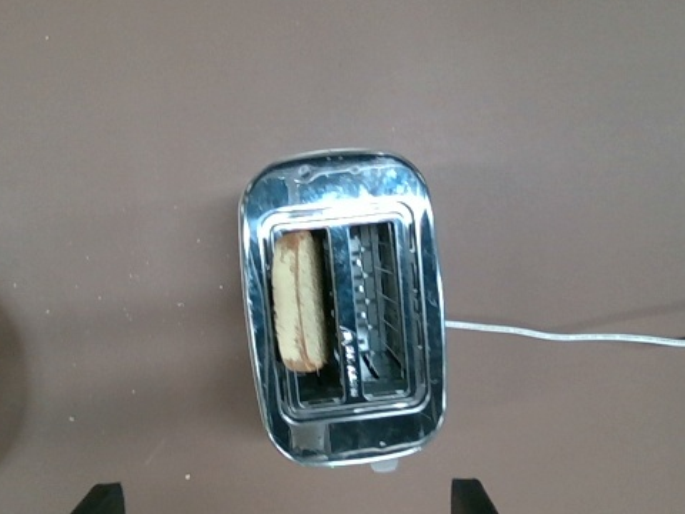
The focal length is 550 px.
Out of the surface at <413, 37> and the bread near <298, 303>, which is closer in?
the bread near <298, 303>

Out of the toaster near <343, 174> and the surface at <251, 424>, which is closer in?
the toaster near <343, 174>

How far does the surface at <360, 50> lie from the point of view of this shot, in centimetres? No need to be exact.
approximately 60 cm

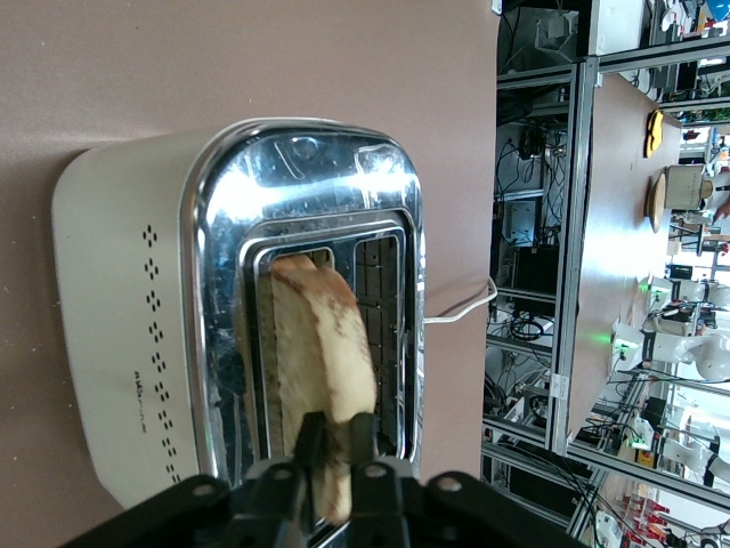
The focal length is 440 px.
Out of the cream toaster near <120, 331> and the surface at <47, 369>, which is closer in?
the cream toaster near <120, 331>

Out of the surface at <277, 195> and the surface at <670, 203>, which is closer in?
the surface at <277, 195>

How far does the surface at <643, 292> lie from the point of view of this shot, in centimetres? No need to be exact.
approximately 237 cm

